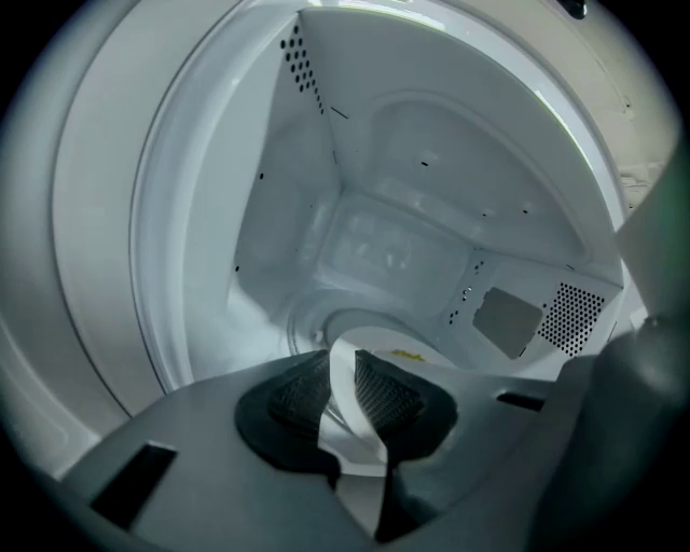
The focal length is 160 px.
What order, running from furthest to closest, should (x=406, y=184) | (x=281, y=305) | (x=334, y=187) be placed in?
(x=334, y=187), (x=406, y=184), (x=281, y=305)

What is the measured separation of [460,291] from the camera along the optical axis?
11.04 inches

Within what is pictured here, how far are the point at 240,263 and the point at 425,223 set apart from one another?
289 mm

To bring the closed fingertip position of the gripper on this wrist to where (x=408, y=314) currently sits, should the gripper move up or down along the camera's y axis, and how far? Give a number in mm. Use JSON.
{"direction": "down", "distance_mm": 27}

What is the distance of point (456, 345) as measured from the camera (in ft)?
0.77

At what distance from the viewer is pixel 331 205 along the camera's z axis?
254mm

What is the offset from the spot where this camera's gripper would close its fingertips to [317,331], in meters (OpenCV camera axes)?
(-0.036, 0.006, 0.052)

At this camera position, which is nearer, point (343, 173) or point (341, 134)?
point (341, 134)

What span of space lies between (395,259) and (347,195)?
5.74 inches

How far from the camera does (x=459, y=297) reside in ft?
0.92

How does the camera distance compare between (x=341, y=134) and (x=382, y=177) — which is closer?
(x=341, y=134)

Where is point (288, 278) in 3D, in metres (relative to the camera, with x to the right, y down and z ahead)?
(-0.077, 0.006, 0.214)

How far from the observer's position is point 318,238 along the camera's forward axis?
0.27m

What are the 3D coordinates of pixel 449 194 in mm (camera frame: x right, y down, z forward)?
(131, -100, 172)

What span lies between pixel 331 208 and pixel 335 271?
0.384 ft

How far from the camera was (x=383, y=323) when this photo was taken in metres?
0.23

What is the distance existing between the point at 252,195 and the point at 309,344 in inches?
4.94

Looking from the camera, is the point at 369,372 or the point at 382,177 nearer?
the point at 369,372

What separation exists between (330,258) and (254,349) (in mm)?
223

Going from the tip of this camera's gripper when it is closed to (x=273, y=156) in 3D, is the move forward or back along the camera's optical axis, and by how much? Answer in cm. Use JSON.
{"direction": "back", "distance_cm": 3.5}

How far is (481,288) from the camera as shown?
233 millimetres

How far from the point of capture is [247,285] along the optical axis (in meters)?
0.12

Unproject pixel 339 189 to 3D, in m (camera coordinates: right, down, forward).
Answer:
(-0.009, -0.136, 0.242)

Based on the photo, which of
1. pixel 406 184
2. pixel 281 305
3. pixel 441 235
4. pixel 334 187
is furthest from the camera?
pixel 441 235

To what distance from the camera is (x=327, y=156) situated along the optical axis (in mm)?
133

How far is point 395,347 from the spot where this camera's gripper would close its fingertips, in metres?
0.06

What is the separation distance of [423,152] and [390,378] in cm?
17.7
